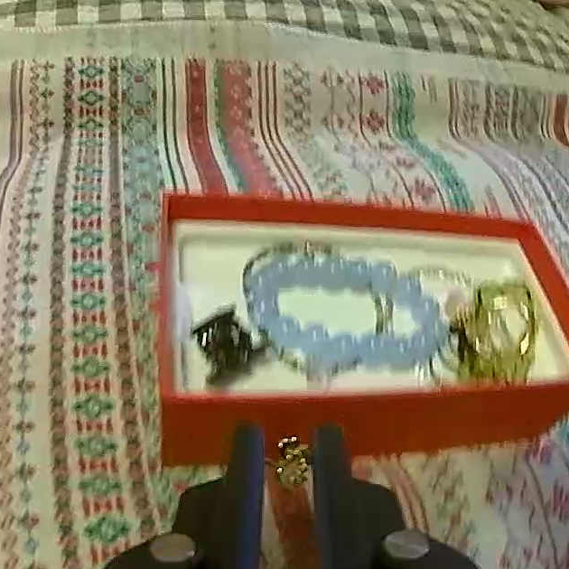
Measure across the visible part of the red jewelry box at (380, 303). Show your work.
True size ≈ 10.6 cm
Edges: (379, 206), (384, 454)
Size in pixels = √((384 - 379)² + (454 - 206)²) = 248 px
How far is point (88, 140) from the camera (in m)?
0.314
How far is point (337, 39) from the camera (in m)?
0.373
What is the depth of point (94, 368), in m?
0.221
